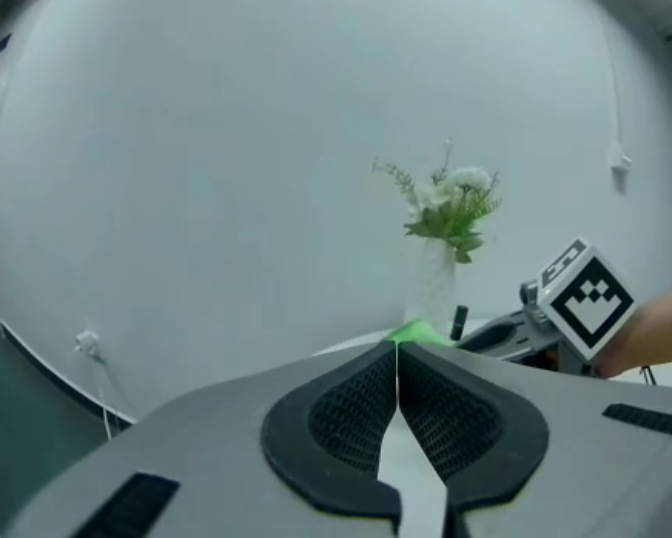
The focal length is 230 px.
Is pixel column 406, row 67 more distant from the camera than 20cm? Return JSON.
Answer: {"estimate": true}
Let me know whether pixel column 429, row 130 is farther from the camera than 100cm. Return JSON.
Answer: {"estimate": false}
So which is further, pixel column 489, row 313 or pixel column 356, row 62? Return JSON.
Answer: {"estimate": "pixel column 489, row 313"}
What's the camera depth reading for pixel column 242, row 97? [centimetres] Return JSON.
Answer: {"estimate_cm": 46.0}
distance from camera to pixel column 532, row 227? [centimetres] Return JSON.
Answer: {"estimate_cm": 47.5}
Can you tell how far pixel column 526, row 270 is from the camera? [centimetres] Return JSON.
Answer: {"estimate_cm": 50.5}
